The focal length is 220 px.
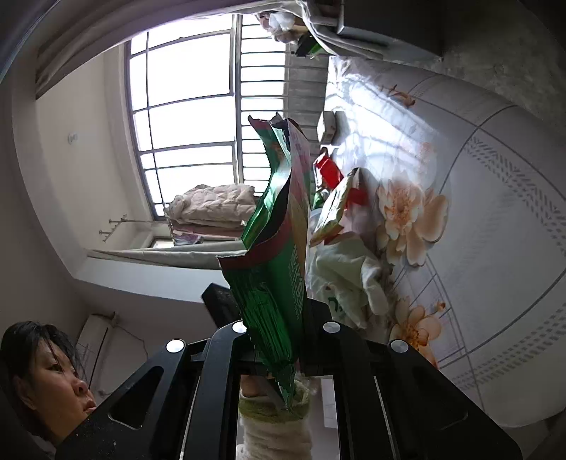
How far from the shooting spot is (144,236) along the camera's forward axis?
244.5 centimetres

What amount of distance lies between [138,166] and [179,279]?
1879 mm

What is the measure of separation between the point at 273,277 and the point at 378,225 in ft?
0.67

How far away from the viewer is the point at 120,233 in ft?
7.10

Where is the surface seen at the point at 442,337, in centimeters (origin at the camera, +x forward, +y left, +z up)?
(11.0, -10.6, -7.2)

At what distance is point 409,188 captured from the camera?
0.17 metres

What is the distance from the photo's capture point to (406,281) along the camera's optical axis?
0.17 meters

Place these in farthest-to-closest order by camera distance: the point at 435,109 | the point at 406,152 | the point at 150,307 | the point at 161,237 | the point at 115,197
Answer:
the point at 161,237
the point at 115,197
the point at 150,307
the point at 406,152
the point at 435,109

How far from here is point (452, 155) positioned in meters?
0.11

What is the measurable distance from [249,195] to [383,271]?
75.57 inches

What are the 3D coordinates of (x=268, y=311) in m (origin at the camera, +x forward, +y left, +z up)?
(0.062, 0.006, -0.024)

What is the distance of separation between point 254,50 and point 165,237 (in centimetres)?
245.2

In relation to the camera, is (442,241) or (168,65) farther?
(168,65)

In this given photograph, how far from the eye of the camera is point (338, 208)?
274 mm

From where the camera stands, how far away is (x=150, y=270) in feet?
4.36

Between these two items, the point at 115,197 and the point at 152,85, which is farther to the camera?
the point at 115,197

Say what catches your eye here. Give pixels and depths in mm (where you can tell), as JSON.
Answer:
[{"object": "flowered cloth", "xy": [495, 248]}, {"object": "torn green snack wrapper", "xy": [272, 276], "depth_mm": 61}]

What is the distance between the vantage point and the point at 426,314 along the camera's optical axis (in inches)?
5.29
